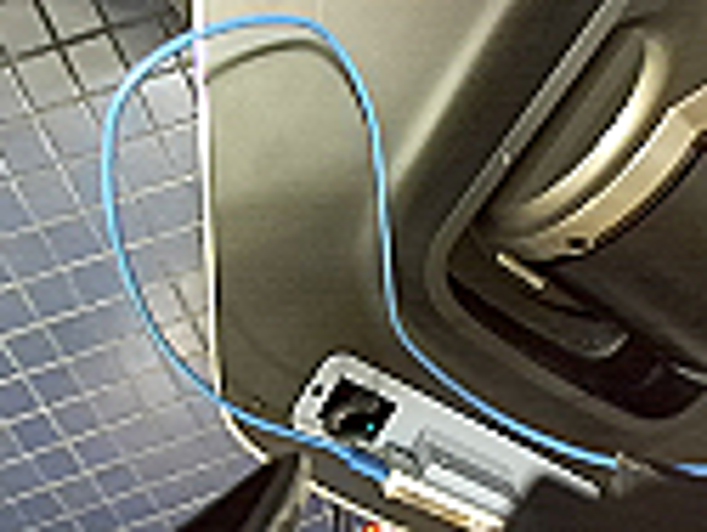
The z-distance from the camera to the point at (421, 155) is 26 centimeters.
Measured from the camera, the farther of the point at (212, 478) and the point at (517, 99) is the point at (212, 478).
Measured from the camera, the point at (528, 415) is 31 centimeters away.
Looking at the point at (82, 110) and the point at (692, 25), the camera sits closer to the point at (692, 25).
